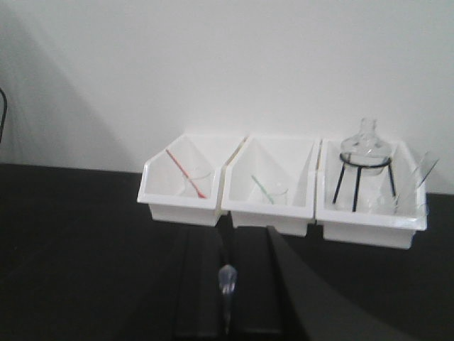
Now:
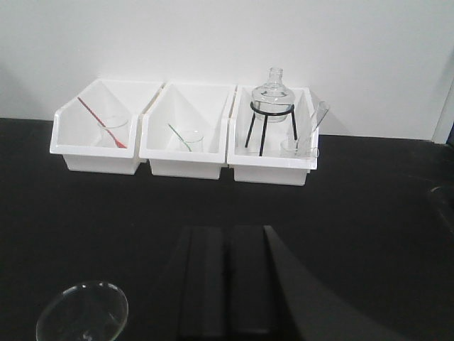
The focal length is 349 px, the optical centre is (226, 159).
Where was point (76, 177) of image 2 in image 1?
[160, 227]
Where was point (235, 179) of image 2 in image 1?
[325, 237]
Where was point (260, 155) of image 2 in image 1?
[354, 211]
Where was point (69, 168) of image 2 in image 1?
[154, 218]
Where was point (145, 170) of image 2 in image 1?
[226, 222]
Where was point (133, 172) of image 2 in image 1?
[213, 225]
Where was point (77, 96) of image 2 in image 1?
[165, 149]
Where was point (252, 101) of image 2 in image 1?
[342, 153]
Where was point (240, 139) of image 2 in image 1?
[327, 194]
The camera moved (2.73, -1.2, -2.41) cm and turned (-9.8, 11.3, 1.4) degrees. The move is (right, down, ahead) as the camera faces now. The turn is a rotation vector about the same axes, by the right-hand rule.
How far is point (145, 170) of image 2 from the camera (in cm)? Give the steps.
In image 1: (226, 222)
Lens distortion: small
With the camera's turn undone = (226, 222) rotated by (9.8, -11.3, -1.4) degrees = (157, 163)
Parallax in x = 157 - 145 = 12 px
Pixels from centre = 157 - 226 = -69 px
Depth = (focal length * move right - pixels from centre * move ahead) / parallax = (349 * 2.73 - (-69) * (-2.41)) / 12 = (952.77 - 166.29) / 12 = 786.48 / 12 = 65.5 cm
